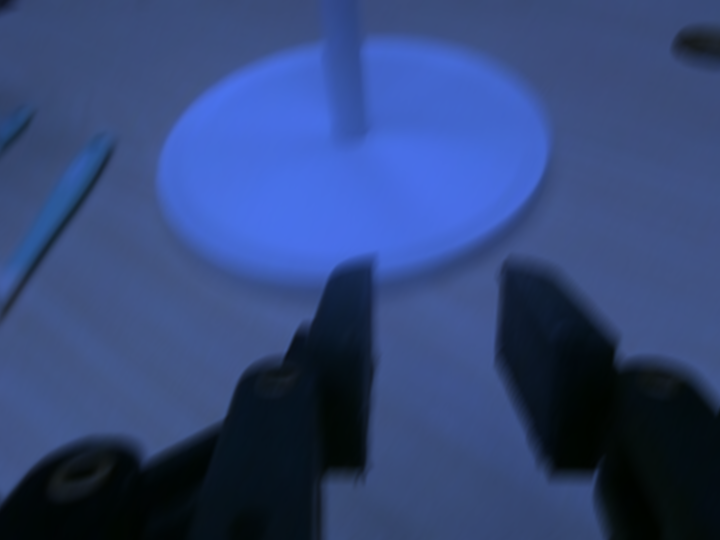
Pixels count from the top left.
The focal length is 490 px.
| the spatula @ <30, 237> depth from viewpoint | 248 mm |
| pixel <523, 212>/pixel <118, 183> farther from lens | pixel <118, 183> |
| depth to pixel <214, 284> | 224 mm |
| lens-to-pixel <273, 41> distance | 373 mm |
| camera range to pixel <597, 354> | 66 mm |
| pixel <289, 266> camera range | 210 mm |
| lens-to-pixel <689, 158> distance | 243 mm |
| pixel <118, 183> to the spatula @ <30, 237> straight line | 52 mm |
